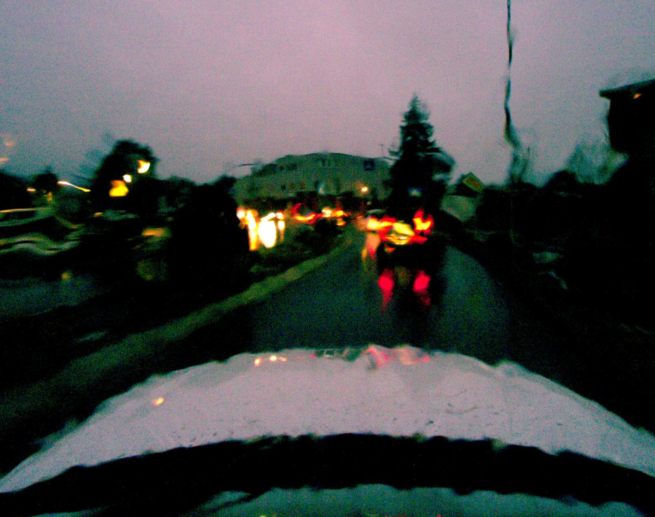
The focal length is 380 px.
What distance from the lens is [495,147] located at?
1540 cm

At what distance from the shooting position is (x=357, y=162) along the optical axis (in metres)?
63.9

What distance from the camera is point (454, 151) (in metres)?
15.8

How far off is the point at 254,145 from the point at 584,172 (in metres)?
27.8

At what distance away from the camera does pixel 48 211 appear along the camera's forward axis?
3375 cm

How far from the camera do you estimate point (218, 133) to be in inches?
1302

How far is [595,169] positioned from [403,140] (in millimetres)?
30823

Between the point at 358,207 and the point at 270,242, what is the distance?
181ft

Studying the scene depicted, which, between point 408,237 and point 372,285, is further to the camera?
point 408,237

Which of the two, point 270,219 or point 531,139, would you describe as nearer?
point 531,139

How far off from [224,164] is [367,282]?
2933cm

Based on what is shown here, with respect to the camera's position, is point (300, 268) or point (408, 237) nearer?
point (300, 268)

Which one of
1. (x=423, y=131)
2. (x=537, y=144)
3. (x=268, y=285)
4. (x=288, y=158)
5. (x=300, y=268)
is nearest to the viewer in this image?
(x=268, y=285)

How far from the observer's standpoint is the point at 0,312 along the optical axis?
13.1ft

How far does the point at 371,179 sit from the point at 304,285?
6285cm

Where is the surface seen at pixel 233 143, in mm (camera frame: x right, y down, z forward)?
(-8514, -10408, 33624)

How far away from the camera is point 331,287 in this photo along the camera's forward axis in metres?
30.0

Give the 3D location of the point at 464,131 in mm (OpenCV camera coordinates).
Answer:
(5896, -5369, 15425)

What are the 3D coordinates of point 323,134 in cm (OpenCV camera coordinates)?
(-28, -962, 2855)

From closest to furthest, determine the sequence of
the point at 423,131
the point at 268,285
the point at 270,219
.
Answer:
the point at 268,285, the point at 423,131, the point at 270,219

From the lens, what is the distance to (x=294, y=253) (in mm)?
10120

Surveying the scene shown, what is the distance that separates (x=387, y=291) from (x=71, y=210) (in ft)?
69.8

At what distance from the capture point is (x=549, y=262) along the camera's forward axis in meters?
9.02
